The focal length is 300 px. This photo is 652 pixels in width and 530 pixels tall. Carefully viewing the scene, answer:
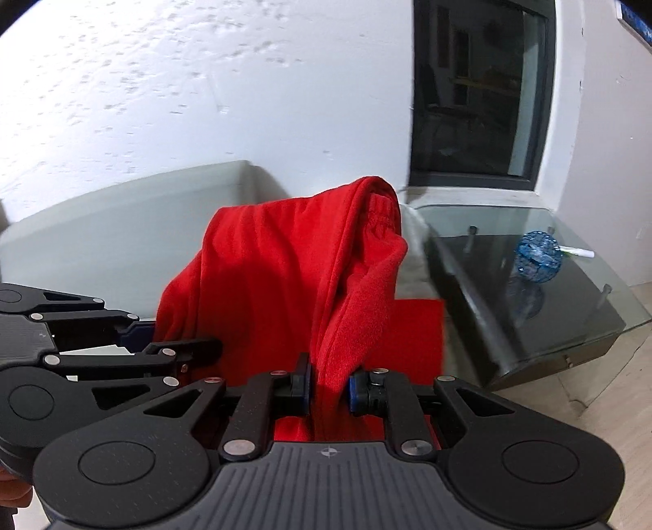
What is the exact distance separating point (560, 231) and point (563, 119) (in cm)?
33.7

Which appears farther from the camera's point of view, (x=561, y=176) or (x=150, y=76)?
(x=561, y=176)

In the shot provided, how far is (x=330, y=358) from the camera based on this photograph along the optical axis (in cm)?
11.2

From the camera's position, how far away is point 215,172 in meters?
0.486

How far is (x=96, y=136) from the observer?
0.451m

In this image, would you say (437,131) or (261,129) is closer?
(261,129)

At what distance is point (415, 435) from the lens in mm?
60

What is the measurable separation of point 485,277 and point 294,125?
0.467 m

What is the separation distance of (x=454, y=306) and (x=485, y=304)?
7.1 centimetres

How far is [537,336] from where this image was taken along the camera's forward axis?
1.412 feet

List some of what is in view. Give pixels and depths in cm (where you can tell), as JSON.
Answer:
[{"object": "dark window", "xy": [480, 94]}, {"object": "glass-topped table", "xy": [570, 326]}, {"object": "white wall", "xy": [203, 82], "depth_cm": 43.3}, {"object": "blue ball", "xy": [536, 257], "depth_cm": 43.7}]

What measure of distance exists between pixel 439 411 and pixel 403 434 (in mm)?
25

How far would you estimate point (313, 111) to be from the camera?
51.2 cm

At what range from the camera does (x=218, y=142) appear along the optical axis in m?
0.523

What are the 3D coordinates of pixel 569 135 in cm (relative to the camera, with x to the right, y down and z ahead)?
(66.8, -42.3, 59.4)

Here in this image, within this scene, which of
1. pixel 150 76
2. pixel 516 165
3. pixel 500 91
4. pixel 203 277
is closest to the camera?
pixel 203 277

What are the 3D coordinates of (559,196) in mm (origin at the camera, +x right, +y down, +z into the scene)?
(683, -265, 710)

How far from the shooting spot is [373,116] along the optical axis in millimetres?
532
